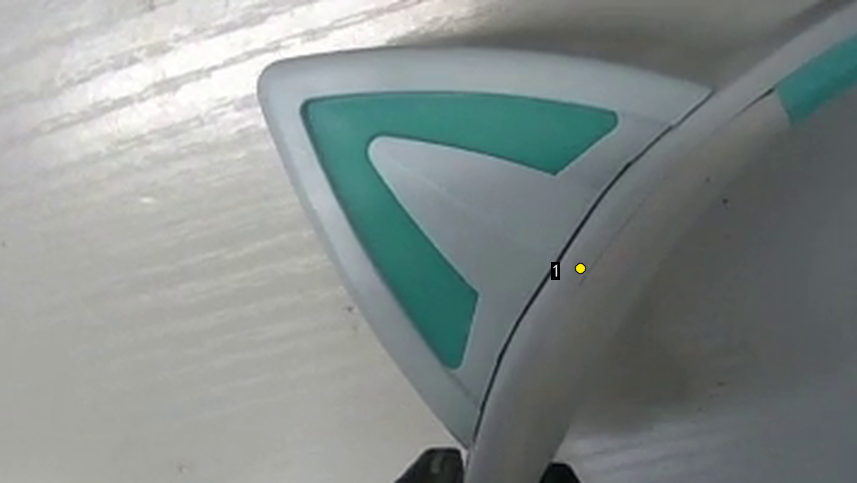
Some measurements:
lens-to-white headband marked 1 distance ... 11 centimeters.
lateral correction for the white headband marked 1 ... Right.
